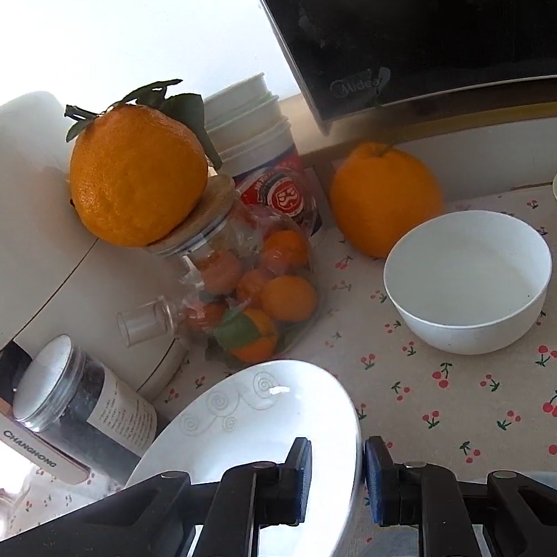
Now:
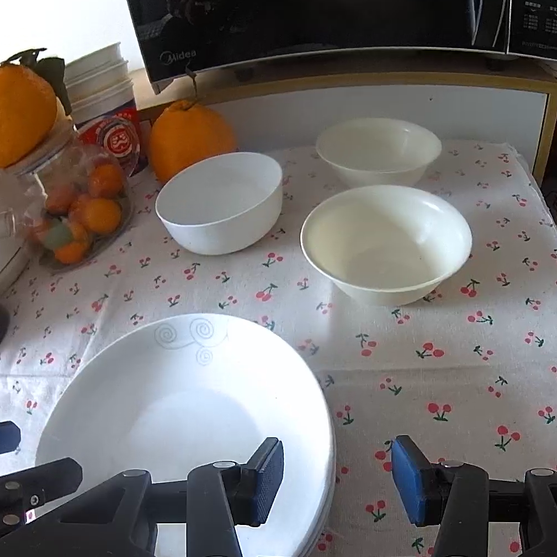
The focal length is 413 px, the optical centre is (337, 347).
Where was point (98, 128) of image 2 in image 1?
[258, 183]
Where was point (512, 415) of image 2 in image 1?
out of view
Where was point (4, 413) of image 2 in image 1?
out of view
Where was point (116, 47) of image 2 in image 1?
[260, 79]
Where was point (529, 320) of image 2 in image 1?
out of view
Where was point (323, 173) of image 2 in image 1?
[555, 228]
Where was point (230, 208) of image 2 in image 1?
[464, 282]
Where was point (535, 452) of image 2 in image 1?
out of view
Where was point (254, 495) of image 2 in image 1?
on the gripper
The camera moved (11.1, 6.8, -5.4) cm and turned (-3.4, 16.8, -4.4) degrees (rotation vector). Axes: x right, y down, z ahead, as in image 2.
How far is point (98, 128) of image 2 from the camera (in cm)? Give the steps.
Same point in image 1: (258, 183)
Lens distortion: too large to triangulate
Estimated depth ≈ 34.4 cm
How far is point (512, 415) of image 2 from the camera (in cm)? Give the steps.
Same point in image 1: out of view, so can't triangulate
Estimated depth ≈ 22.9 cm
